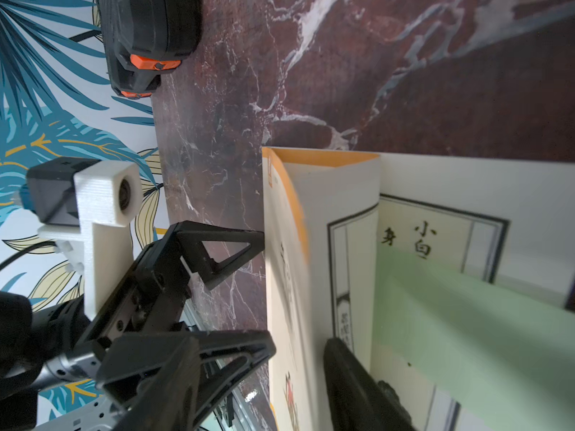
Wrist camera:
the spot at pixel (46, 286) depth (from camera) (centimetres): 51.6
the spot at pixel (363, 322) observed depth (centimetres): 11.1
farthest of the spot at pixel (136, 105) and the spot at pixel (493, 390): spot at pixel (136, 105)
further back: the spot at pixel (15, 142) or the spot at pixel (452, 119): spot at pixel (15, 142)
